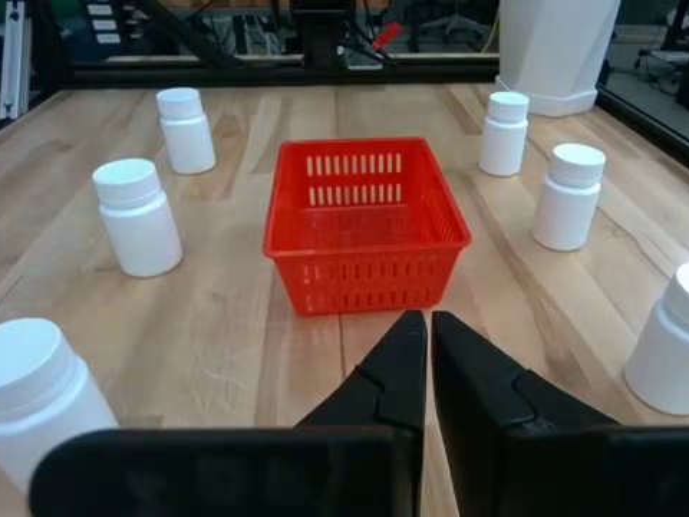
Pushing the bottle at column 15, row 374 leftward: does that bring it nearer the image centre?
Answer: no
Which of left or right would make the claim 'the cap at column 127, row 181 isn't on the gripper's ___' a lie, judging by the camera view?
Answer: left
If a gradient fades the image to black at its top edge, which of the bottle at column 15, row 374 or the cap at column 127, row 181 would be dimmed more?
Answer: the cap
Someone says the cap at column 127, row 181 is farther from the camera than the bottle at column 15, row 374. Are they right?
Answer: yes
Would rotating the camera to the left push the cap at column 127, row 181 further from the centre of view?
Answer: no
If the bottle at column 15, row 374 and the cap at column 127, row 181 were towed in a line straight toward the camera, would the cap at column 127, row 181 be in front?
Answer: no
